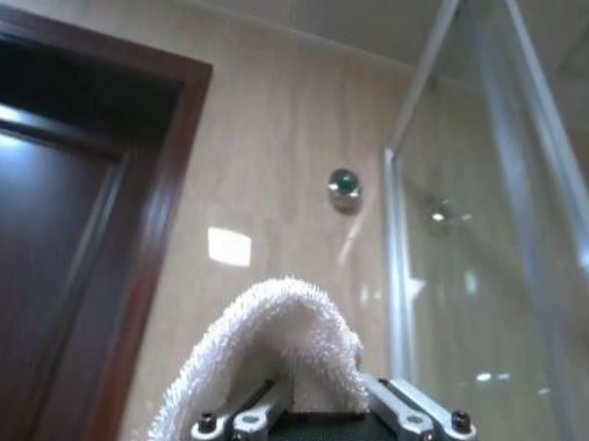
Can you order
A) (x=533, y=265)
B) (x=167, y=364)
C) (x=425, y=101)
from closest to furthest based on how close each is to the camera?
(x=533, y=265) → (x=167, y=364) → (x=425, y=101)

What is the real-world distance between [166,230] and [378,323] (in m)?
0.51

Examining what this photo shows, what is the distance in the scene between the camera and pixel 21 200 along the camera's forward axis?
97.1cm

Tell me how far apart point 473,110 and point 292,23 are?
707 mm

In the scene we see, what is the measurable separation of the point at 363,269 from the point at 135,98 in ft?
2.47

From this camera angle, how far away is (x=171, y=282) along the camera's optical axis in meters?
0.83

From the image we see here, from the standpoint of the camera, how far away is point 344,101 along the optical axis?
122.3 centimetres

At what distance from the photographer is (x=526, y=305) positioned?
0.54 metres

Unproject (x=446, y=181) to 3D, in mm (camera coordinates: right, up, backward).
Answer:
(356, 68, -881)

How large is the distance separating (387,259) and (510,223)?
36.6 cm

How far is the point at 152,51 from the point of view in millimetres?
1139

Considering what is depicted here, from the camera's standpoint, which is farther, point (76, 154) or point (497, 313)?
point (76, 154)

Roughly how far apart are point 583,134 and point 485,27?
89.3 cm

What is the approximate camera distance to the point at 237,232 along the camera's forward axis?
0.92 m

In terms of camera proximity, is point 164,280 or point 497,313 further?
point 164,280

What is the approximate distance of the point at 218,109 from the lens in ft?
3.62

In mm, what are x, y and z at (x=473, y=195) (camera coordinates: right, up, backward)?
(359, 37, -754)

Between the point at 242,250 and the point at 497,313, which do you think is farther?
the point at 242,250

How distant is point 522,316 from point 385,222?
1.588 feet

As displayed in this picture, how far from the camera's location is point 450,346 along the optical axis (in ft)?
2.51

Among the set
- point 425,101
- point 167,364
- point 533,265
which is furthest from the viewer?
point 425,101

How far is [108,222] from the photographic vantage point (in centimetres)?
98.6

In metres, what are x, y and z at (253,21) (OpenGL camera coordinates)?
(-0.135, 0.504, -1.311)
